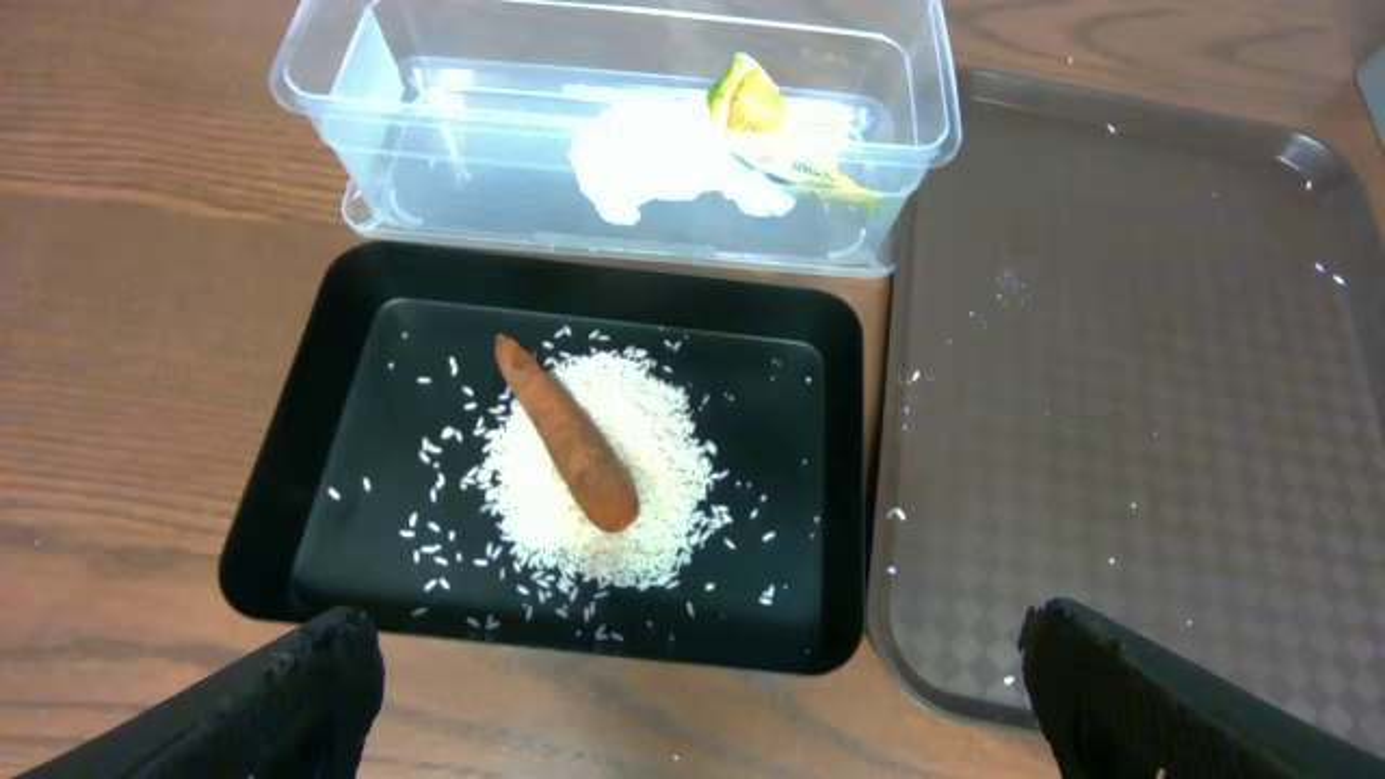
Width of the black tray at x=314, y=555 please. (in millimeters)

Around 190 mm, I'd say.

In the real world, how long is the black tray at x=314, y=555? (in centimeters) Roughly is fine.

around 28 cm

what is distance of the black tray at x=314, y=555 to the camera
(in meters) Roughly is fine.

Its depth is about 0.33 m.

